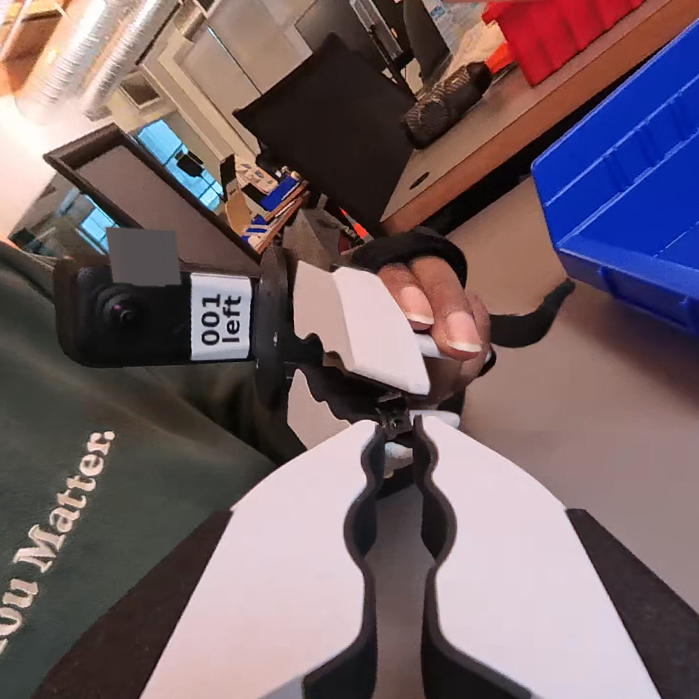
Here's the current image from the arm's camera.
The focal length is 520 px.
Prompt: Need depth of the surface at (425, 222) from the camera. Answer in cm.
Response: 79.5

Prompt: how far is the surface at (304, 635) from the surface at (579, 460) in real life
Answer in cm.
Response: 23.6

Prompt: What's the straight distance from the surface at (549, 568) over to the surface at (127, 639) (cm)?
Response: 6.3

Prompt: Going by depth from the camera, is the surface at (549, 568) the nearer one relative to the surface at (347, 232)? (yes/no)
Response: yes

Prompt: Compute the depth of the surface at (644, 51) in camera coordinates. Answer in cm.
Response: 60.0

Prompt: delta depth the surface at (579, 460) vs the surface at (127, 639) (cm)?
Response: 19.4

